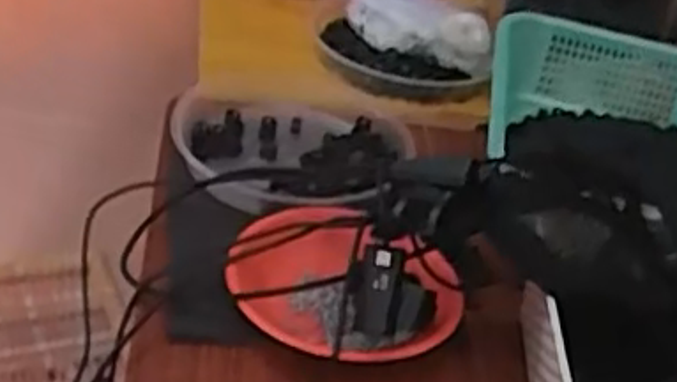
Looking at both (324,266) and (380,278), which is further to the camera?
(324,266)

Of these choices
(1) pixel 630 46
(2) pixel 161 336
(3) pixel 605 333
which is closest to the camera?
(3) pixel 605 333

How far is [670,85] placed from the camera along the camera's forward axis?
1249mm

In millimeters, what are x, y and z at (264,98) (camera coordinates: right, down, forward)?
(-80, -100, 1150)

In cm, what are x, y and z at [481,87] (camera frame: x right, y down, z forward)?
(16.6, -11.8, 120.8)

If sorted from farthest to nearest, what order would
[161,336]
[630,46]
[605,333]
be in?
[630,46] > [161,336] > [605,333]

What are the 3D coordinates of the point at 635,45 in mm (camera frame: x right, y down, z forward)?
(352, -172, 1238)

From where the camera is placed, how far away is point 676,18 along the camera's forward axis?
138.9 cm

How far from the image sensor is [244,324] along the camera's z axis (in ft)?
2.698

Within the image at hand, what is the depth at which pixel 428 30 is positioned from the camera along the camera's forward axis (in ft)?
4.117

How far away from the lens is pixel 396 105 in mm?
1181

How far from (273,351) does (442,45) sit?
549mm

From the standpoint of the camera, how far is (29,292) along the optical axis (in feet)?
3.785

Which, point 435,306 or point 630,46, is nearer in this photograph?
point 435,306

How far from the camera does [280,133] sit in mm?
1103

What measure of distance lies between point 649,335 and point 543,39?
592 mm

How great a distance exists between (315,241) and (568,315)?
244mm

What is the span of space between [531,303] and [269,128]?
0.365 meters

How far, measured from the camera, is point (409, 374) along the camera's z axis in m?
0.809

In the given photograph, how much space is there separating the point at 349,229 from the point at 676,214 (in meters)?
0.288

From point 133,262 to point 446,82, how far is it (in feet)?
1.578

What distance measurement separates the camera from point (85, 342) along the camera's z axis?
3.621 ft
